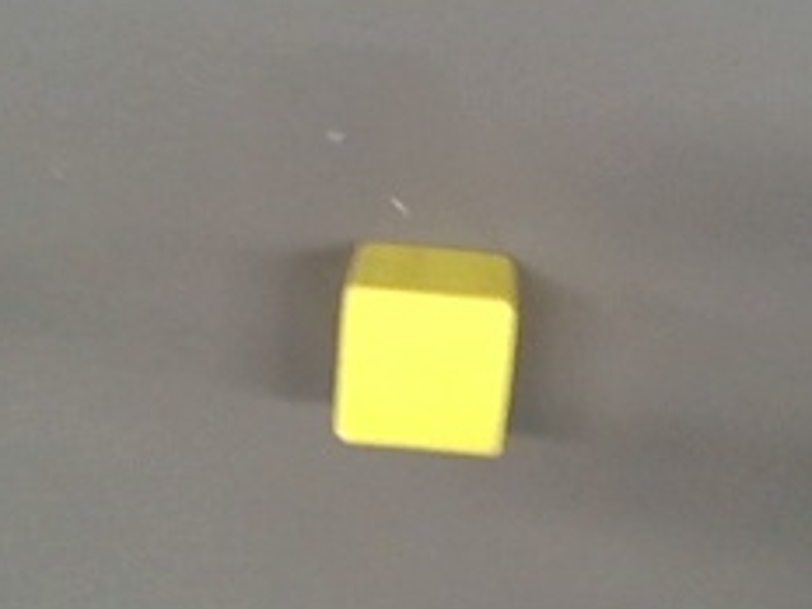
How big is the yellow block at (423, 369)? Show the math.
True size ≈ 6.1 cm
Edges: (416, 446), (436, 251)
Apparent size = sqrt((436 - 416)^2 + (446 - 251)^2) = 196 px
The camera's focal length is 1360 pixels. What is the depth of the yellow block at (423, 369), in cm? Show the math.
Distance from the camera = focal length * true size / apparent size = 1360 * 6.1 / 196 = 42.3 cm
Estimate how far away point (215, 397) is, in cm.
45.3
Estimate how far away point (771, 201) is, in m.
0.425
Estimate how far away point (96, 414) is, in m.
0.457
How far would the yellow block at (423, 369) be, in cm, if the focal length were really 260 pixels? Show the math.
Distance from the camera = focal length * true size / apparent size = 260 * 6.1 / 196 = 8.1 cm
